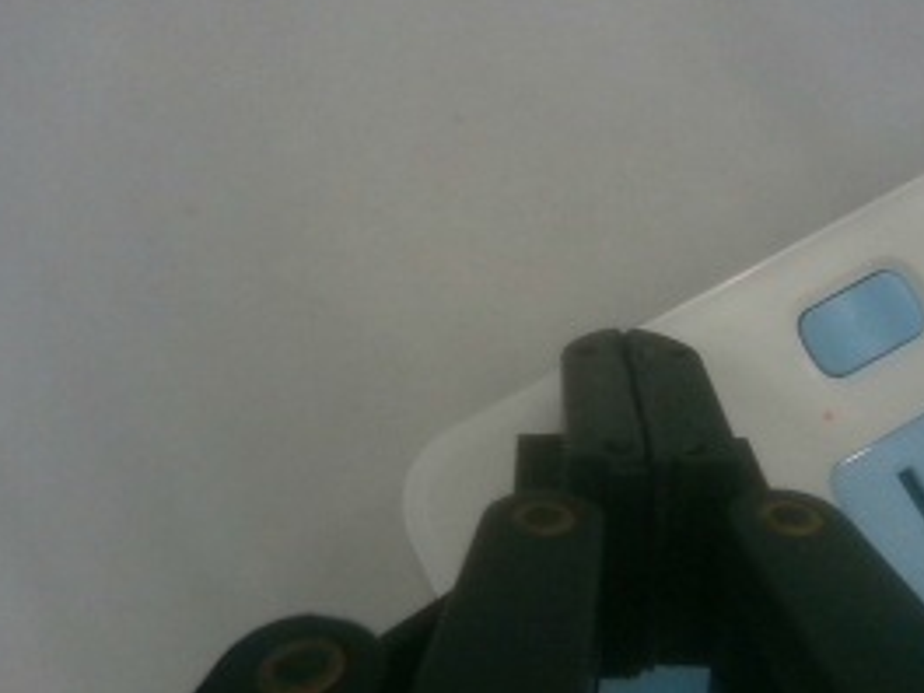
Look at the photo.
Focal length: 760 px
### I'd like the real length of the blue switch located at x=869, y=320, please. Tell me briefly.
1.8 cm.

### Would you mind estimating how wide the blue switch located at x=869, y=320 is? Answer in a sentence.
I'd say 1.1 cm.

